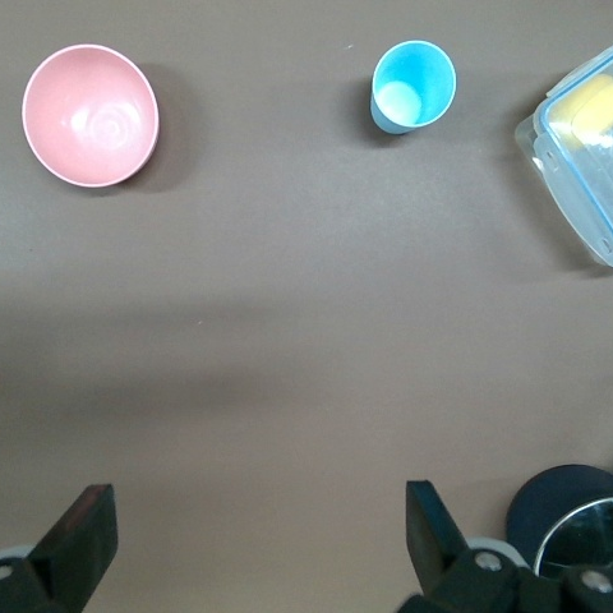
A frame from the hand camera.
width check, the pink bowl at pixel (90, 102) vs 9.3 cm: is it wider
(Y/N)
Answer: Y
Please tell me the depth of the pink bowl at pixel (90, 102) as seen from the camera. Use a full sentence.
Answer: In this image, the depth of the pink bowl at pixel (90, 102) is roughly 51.8 cm.
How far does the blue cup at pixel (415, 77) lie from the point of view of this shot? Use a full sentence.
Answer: The distance between the camera and the blue cup at pixel (415, 77) comes out to 50.1 cm.
